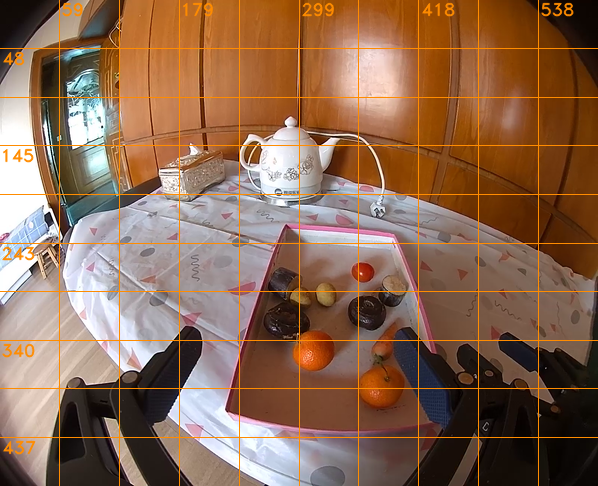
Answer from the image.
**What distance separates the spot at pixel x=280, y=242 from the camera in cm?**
35.2 cm

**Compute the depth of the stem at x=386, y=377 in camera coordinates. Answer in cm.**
16.6 cm

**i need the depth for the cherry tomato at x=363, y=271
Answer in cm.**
29.9 cm

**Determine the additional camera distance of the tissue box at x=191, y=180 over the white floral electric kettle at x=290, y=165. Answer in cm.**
8.0 cm

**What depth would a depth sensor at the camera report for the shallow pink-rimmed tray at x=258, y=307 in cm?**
24.7 cm

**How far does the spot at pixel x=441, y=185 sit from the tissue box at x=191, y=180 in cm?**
64.8 cm

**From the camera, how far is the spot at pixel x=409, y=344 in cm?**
9.6 cm

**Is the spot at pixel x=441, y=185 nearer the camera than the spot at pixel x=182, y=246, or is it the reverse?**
the spot at pixel x=182, y=246

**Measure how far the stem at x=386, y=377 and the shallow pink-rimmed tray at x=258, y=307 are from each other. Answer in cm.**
15.1 cm

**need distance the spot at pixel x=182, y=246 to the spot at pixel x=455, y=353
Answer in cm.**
46.1 cm

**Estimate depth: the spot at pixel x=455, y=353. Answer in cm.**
21.7 cm

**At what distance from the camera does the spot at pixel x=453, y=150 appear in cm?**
41.0 cm

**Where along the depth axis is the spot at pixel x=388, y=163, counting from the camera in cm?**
51.2 cm

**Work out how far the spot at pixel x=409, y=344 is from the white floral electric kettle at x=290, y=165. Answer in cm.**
44.0 cm

